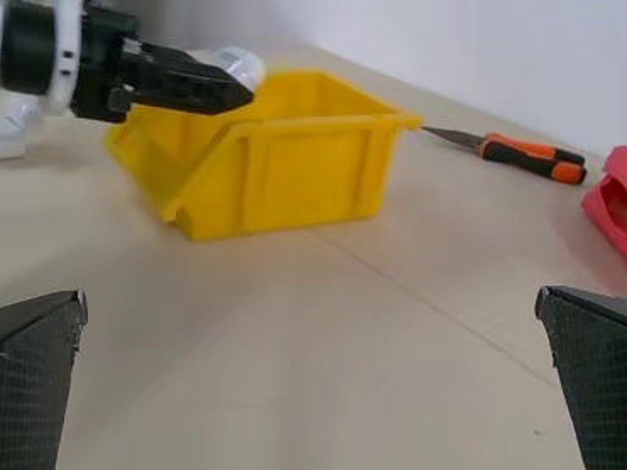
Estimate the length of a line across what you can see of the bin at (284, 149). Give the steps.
True size ~ 18.2 cm
Endpoints: (129, 171), (397, 134)
Size in pixels = sqrt((397 - 129)**2 + (171 - 134)**2) = 271 px
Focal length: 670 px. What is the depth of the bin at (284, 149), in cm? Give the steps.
Distance = focal length * true size / size in pixels = 670 * 18.2 / 271 = 45.0 cm
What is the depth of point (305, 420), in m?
0.308
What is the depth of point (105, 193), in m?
0.489
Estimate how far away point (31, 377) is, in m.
0.079
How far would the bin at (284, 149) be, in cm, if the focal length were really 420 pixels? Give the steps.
Distance = focal length * true size / size in pixels = 420 * 18.2 / 271 = 28.2 cm
